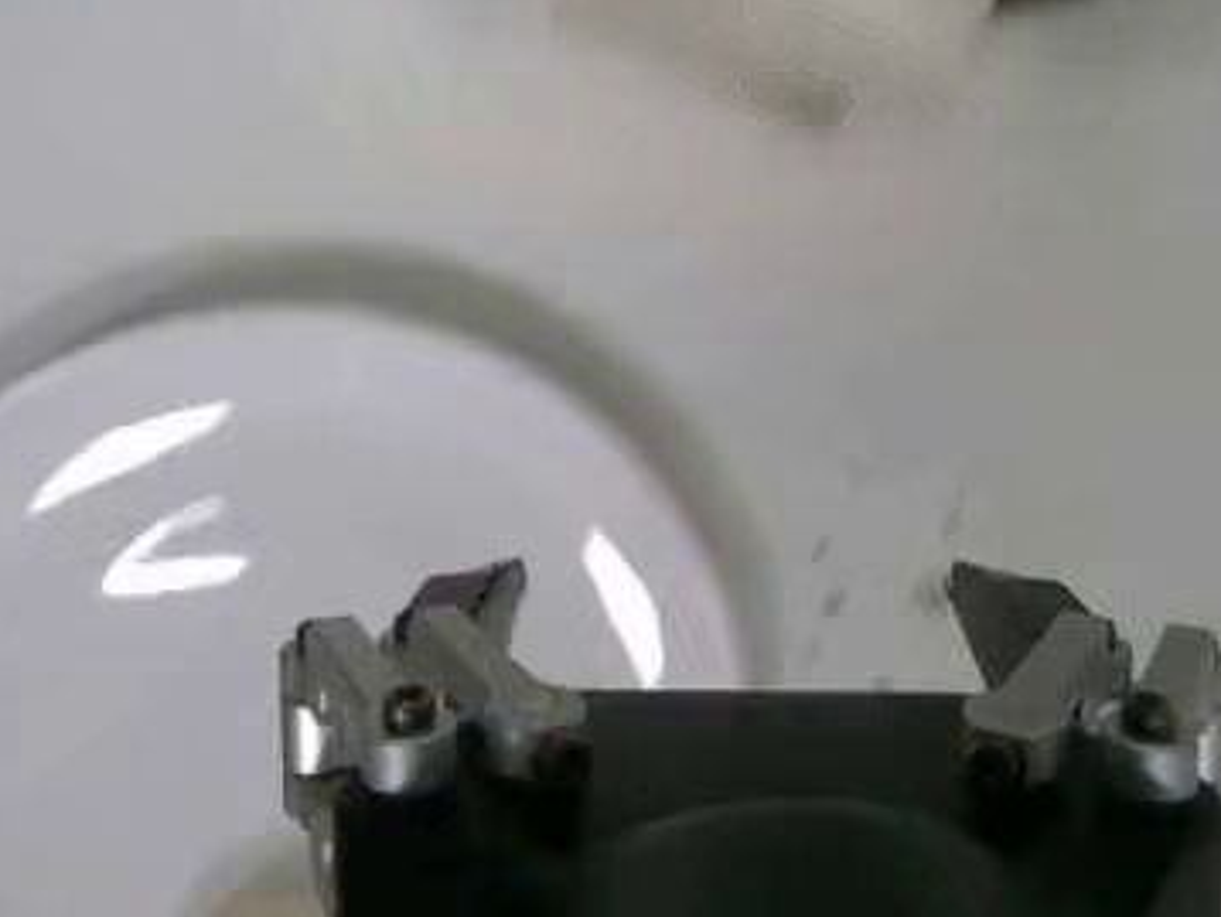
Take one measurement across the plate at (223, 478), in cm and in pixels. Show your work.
Physical size ≈ 19.4 cm
Opposite edges: (54, 367), (296, 863)
Apparent size = √((296 - 54)² + (863 - 367)²) = 552 px
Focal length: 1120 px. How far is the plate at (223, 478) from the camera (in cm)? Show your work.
Distance = focal length · physical size / apparent size = 1120 · 19.4 / 552 = 39.4 cm
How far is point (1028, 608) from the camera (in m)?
0.196
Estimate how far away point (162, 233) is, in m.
0.398
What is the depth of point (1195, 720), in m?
0.148
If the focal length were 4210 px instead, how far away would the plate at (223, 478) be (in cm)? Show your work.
Distance = focal length · physical size / apparent size = 4210 · 19.4 / 552 = 148.0 cm
